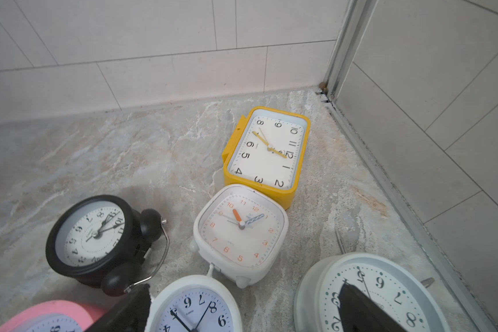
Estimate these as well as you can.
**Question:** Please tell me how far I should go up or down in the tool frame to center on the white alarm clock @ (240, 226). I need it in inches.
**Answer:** It's 2 in down in the gripper's frame.

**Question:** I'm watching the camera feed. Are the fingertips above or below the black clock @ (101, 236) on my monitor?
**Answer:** In the picture, the fingertips are below the black clock @ (101, 236).

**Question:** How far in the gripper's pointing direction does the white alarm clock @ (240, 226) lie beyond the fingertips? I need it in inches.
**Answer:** I'd say 4 in.

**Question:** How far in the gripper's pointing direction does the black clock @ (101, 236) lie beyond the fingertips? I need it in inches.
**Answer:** I'd say 4 in.

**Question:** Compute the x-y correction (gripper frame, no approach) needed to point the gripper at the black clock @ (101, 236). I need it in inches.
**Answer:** You'd move 6 in to the left and 2 in down.

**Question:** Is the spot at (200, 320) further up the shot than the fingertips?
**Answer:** No.

